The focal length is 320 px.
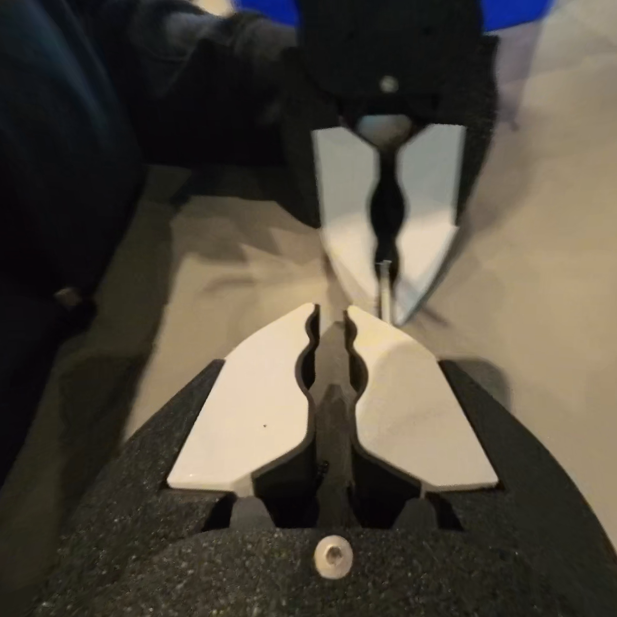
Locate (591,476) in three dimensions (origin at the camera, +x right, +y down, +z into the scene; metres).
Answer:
(0.114, 0.068, 0.116)

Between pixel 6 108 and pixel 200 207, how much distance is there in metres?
0.11

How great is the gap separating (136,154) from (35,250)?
11.8 centimetres

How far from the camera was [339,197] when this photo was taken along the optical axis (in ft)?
0.49

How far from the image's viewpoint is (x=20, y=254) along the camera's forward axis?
145mm

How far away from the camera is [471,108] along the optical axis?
136 mm

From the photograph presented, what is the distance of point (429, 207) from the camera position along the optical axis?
14.4 cm

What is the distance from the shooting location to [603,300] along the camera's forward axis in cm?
15.4

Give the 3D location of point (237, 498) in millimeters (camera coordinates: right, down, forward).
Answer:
(-13, 36, 60)

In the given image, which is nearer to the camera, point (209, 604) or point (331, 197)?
point (209, 604)

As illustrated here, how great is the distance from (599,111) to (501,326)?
20.2 centimetres

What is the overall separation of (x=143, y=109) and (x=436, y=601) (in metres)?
0.28

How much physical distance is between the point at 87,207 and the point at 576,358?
25.5 centimetres

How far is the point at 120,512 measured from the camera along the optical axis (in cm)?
5.8

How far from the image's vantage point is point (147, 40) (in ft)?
0.72

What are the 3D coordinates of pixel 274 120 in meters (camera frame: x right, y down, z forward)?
(-0.019, -0.116, 0.216)

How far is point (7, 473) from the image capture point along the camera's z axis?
15.7 cm

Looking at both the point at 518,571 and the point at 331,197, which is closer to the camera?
the point at 518,571

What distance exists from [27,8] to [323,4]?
12.8cm

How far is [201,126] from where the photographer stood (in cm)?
23.2
